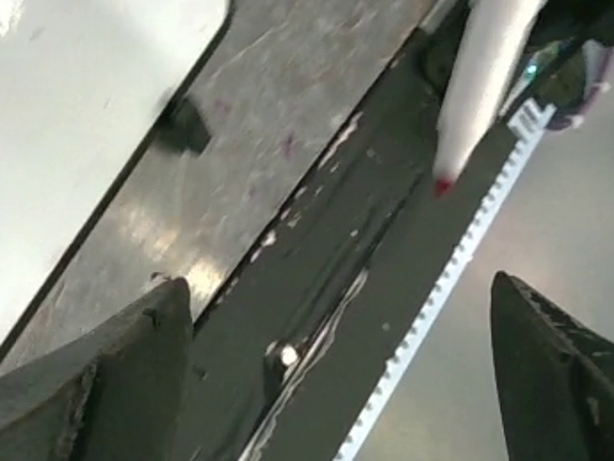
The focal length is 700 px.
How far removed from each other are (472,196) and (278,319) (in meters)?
0.16

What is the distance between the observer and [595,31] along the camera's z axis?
0.40 meters

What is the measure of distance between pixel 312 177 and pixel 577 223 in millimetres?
243

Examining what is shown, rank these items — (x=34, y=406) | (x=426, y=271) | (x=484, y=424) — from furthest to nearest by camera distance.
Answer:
1. (x=484, y=424)
2. (x=426, y=271)
3. (x=34, y=406)

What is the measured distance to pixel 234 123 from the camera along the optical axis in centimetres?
36.9

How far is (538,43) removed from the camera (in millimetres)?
443

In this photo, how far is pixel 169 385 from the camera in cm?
13.6

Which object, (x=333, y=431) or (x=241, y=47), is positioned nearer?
(x=241, y=47)

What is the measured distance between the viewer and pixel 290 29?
38.6 cm

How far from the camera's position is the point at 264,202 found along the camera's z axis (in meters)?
0.38

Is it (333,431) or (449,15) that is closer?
(333,431)

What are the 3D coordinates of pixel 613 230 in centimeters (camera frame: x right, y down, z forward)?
(24.7, 0.0, 54.9)

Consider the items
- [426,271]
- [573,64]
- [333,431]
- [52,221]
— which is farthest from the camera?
[573,64]

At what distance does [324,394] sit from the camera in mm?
399

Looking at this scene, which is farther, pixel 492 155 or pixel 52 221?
pixel 492 155

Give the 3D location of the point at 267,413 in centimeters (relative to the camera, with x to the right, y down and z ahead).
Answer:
(-2.0, 9.8, 37.9)

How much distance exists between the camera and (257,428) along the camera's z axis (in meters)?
0.38

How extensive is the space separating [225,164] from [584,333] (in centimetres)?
27.1

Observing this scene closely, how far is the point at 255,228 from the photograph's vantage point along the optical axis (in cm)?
37.6

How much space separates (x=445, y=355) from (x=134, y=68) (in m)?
0.27

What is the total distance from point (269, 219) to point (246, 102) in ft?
0.21

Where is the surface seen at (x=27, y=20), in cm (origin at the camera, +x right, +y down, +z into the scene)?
(-9.2, -6.9, 23.2)

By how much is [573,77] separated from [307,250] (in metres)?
0.27
